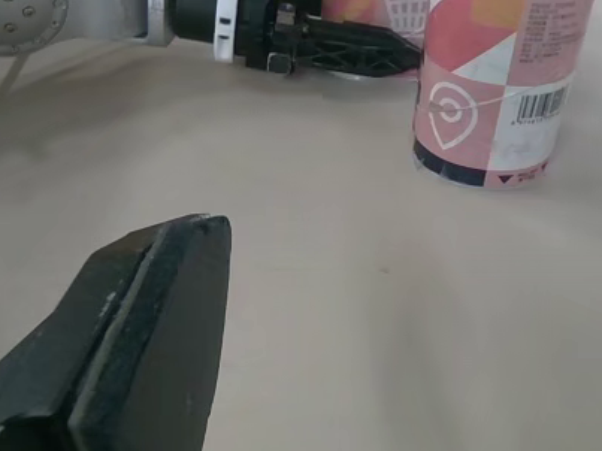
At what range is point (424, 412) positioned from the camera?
0.170 meters

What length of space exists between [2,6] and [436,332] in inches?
9.69

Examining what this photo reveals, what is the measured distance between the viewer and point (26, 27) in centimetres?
29.4

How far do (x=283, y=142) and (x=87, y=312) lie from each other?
21.5 centimetres

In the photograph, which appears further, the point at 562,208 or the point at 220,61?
the point at 220,61

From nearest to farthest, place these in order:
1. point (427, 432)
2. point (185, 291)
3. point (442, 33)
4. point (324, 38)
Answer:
point (185, 291), point (427, 432), point (442, 33), point (324, 38)

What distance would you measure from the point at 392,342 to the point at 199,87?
0.620 feet

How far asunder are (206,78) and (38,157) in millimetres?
97

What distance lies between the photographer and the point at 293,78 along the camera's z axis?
1.061 feet

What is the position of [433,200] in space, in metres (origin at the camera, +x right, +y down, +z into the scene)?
(0.056, -0.010, 0.243)

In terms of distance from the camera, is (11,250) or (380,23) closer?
(11,250)

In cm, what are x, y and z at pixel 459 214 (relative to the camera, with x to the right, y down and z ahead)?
(6.5, -0.5, 23.6)

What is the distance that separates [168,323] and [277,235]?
0.158 meters

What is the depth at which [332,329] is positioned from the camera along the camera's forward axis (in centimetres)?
19.4

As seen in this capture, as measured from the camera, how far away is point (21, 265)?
0.221 metres

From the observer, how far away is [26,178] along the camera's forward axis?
261mm

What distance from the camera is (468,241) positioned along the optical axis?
0.223 meters

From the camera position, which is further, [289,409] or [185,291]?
[289,409]

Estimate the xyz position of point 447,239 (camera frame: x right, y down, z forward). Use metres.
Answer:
(0.057, 0.005, 0.224)

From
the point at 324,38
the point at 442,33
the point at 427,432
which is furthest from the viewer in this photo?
the point at 324,38

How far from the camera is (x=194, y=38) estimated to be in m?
0.320

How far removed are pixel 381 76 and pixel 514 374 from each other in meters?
0.192

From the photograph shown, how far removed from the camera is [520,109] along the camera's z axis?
0.732 feet
